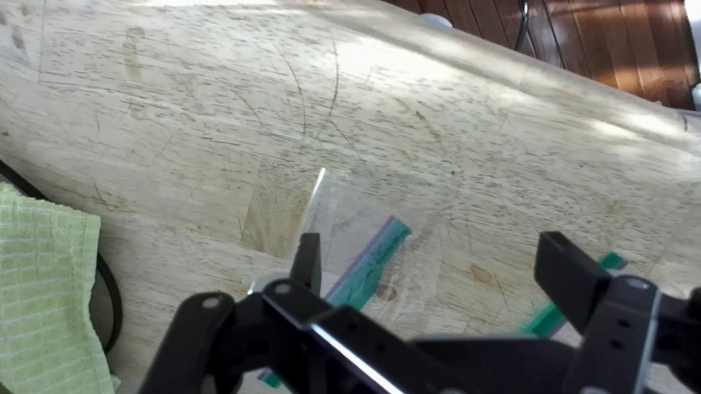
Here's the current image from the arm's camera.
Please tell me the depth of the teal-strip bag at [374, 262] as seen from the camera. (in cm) I'd say 27.5 cm.
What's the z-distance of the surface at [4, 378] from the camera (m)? The depth is 0.249 m.
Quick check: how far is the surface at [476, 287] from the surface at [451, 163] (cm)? 9.2 cm
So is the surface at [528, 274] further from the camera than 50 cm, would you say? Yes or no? No.
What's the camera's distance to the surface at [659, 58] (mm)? I'd estimate 1108 mm.
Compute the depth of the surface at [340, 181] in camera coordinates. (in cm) About 25.7 cm from the camera.
